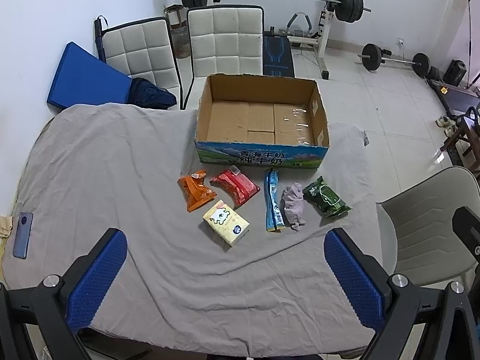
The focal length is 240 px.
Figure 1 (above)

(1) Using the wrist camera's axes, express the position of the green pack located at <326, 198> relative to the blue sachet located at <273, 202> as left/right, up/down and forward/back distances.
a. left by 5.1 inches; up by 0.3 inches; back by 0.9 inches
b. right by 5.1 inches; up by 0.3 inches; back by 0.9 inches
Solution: b. right by 5.1 inches; up by 0.3 inches; back by 0.9 inches
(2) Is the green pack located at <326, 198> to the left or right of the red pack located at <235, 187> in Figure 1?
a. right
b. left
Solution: a. right
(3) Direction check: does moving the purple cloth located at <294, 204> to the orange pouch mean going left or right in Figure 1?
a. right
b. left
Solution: b. left
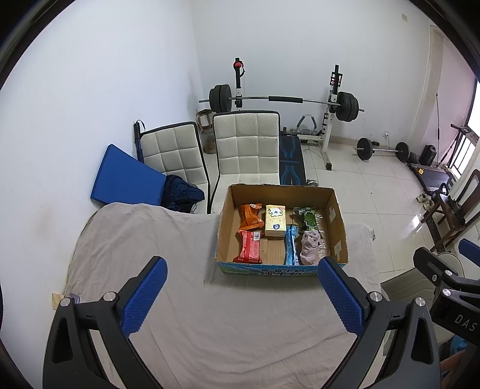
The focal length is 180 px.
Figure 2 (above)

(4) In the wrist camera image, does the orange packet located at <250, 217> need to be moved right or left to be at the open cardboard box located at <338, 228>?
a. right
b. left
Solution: a. right
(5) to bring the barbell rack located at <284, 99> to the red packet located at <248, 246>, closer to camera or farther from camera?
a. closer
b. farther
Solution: a. closer
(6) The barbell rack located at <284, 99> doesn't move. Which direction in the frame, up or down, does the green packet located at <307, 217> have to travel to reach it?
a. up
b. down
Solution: a. up
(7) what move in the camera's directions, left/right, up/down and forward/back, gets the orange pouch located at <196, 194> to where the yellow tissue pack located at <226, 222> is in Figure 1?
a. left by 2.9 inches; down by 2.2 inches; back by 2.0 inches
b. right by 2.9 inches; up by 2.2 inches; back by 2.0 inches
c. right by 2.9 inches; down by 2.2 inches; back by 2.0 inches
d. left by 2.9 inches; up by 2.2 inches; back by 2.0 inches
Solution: c. right by 2.9 inches; down by 2.2 inches; back by 2.0 inches
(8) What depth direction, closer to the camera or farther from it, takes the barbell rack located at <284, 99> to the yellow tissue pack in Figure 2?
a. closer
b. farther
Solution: a. closer
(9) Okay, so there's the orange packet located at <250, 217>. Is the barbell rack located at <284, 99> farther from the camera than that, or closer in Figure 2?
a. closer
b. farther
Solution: b. farther
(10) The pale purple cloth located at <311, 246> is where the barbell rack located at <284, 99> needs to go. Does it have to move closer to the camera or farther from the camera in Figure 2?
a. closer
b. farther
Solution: a. closer
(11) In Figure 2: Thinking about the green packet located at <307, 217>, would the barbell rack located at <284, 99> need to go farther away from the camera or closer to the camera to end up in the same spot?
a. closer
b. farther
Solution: a. closer
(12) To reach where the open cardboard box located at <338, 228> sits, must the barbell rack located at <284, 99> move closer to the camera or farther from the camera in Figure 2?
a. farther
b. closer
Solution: b. closer
